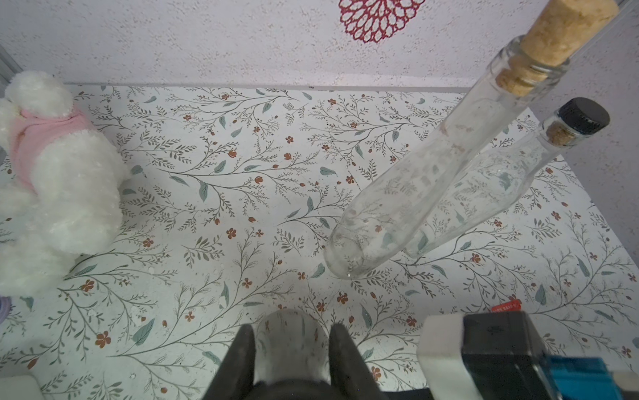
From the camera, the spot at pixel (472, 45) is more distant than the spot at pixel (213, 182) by 0.18 metres.
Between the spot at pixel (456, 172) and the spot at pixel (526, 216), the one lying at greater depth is the spot at pixel (526, 216).
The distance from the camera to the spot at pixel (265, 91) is 0.53 metres.
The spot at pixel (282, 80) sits 0.57 metres from the camera.
